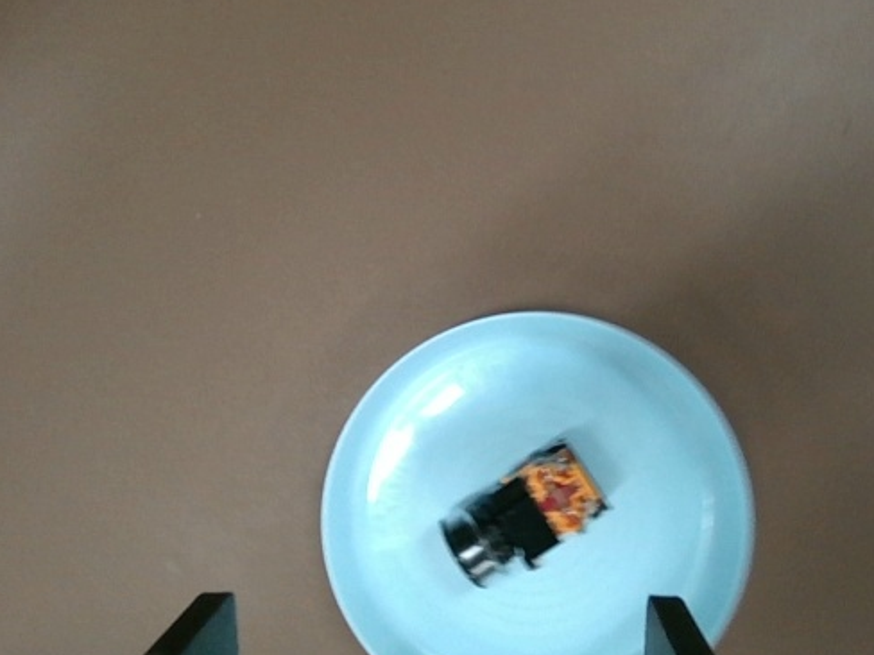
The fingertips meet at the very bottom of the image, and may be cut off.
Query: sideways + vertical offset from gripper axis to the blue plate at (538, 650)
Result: 34mm right, 78mm down.
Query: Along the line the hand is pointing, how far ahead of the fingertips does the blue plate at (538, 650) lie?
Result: Approx. 144mm.
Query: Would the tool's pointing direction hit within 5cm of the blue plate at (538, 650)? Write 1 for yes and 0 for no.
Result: 0
